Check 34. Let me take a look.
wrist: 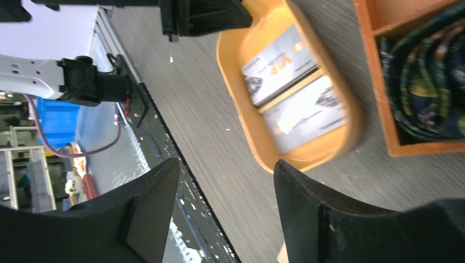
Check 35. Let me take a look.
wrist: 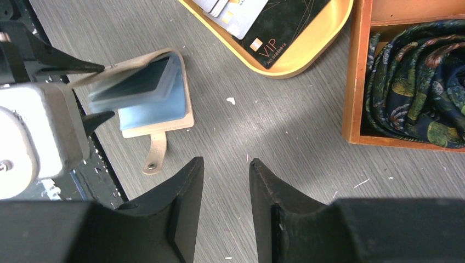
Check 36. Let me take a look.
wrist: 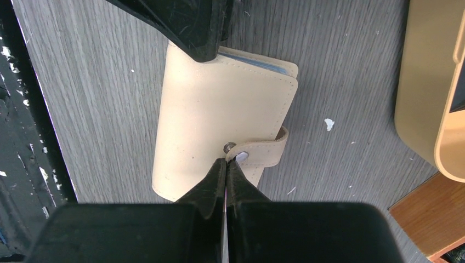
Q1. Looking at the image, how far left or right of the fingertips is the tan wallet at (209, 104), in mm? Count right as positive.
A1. -8

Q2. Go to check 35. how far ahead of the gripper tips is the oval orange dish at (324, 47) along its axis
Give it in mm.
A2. 90

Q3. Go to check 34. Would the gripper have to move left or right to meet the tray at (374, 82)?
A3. right

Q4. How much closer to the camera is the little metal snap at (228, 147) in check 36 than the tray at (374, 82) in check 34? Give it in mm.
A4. 26

